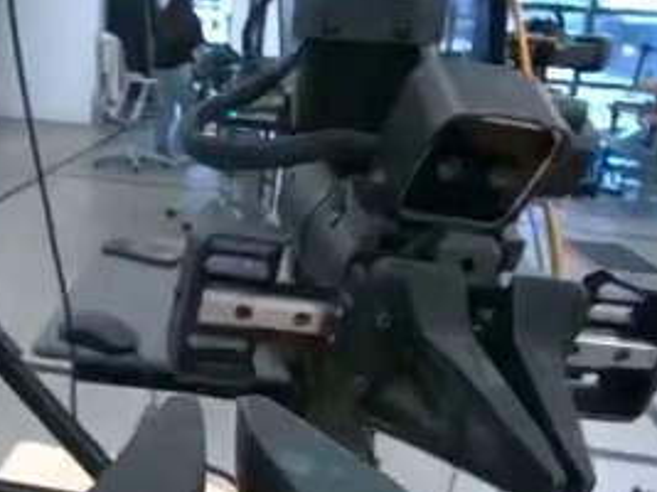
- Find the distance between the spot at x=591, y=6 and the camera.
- 6036 mm.
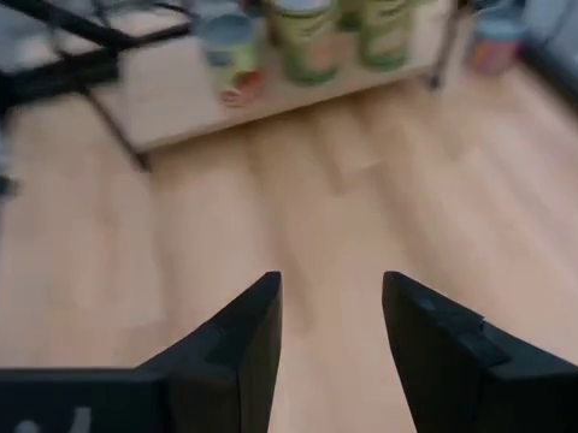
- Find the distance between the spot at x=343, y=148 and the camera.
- 485 mm.
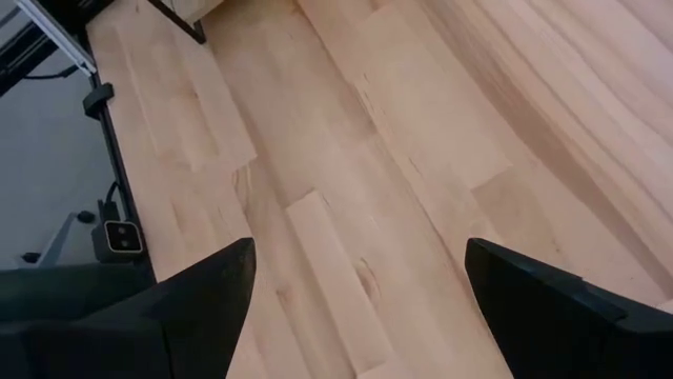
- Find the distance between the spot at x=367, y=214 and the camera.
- 363 mm.
